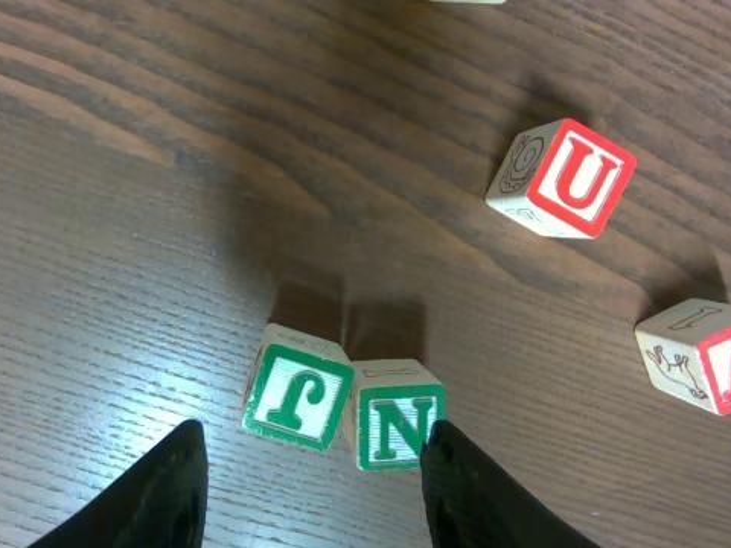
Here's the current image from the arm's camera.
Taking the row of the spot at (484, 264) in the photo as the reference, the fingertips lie below it.
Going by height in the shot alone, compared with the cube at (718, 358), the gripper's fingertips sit lower.
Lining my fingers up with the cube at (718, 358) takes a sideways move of 144 mm to the right.
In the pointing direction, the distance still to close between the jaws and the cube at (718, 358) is 72 mm.
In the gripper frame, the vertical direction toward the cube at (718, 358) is down.
